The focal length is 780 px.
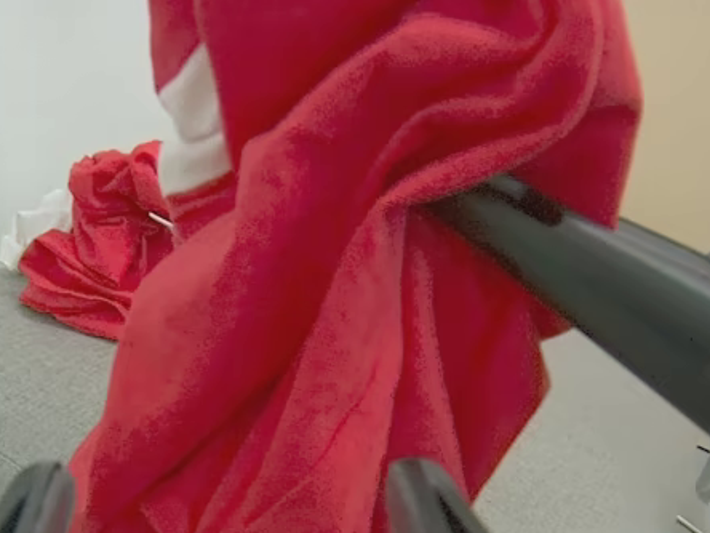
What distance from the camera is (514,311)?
174 millimetres

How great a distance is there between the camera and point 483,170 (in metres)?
0.139

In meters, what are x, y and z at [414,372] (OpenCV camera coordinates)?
(0.011, 0.020, 0.153)

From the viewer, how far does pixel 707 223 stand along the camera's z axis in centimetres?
163.9

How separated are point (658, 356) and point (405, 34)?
0.080m

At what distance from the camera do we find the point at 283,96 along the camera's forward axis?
14.3cm

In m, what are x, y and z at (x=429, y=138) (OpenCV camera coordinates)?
(0.011, -0.020, 0.138)

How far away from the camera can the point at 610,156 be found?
0.536 feet

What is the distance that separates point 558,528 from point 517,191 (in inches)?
14.81

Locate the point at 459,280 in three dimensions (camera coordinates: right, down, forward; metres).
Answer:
(0.021, 0.003, 0.170)

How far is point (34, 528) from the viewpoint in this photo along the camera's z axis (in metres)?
0.084

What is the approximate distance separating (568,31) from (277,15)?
4.5cm

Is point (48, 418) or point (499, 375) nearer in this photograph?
point (499, 375)

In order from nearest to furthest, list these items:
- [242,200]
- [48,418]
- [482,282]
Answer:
1. [242,200]
2. [482,282]
3. [48,418]

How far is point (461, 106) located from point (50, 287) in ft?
1.441

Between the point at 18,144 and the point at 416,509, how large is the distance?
74.9 cm

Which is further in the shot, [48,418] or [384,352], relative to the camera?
[48,418]

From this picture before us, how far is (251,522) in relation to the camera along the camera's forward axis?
134 mm

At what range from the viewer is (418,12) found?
0.141m

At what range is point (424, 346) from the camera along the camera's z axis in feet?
0.506

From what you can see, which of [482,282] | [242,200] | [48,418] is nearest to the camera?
[242,200]

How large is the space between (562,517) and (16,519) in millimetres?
464
